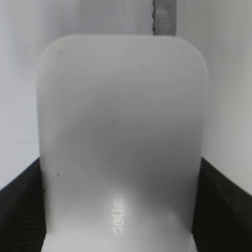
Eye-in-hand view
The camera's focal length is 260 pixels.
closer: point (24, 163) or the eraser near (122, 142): eraser near (122, 142)
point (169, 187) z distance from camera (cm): 10.4
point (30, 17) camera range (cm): 16.0
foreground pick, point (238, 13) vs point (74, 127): point (74, 127)
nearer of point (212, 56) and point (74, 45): point (74, 45)
